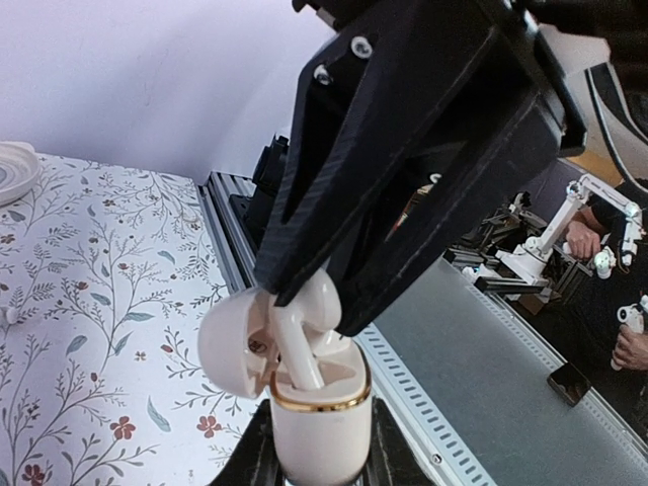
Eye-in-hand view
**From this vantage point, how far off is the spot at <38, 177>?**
Approx. 37.9 cm

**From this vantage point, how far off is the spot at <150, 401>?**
Approx. 21.3 cm

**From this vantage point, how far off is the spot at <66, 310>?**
Approx. 24.0 cm

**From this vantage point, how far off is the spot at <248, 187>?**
Approx. 66.2 cm

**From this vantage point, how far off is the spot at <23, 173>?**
Approx. 35.1 cm

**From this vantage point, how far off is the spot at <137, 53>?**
Approx. 47.5 cm

